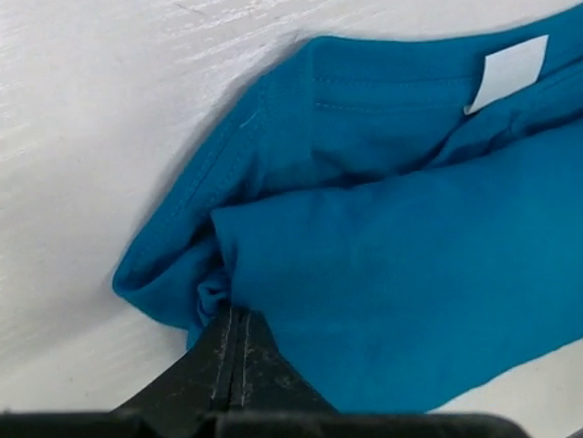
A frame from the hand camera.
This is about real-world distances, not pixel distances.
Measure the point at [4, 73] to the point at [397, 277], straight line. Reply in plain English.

About 11.9 centimeters, straight-line.

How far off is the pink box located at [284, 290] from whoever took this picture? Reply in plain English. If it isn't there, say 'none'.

none

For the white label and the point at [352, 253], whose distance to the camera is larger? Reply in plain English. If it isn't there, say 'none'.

The white label is further away.

